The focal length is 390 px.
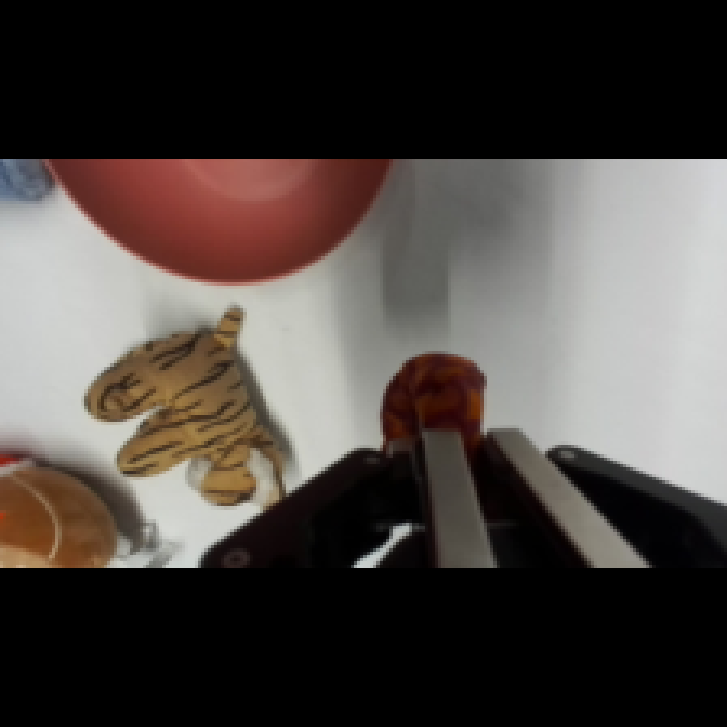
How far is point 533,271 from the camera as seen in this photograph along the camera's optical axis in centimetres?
25.0

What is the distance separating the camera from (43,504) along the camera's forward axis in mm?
262

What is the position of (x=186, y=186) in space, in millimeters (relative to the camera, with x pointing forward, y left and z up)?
(228, 103, 106)

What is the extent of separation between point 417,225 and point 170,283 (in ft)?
0.539

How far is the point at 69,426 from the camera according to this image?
29.8 cm

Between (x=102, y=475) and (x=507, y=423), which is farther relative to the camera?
(x=102, y=475)

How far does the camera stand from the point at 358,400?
284 millimetres

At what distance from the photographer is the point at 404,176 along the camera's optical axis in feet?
0.764

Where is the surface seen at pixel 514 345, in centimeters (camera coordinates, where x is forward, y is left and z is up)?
(26.8, -10.2, 1.6)

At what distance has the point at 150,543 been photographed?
0.332m

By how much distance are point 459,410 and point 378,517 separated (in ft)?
0.140

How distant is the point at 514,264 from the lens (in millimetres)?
249

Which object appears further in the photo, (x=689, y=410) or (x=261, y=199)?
(x=689, y=410)

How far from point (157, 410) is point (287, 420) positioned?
8.7cm

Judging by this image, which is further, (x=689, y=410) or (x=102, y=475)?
(x=102, y=475)

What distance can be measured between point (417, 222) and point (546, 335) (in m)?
0.116

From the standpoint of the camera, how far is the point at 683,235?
241 millimetres

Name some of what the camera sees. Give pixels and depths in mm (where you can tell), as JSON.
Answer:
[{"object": "ball", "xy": [433, 400]}, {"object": "striped toy tiger", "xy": [183, 407], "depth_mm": 230}]
